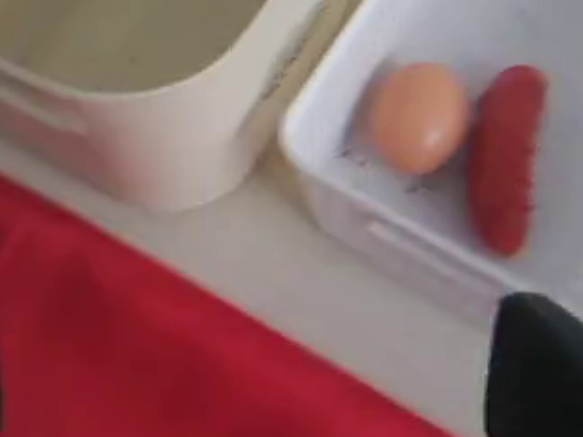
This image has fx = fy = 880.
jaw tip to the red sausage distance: 30.0 cm
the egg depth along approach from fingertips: 26.8 cm
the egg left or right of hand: Right
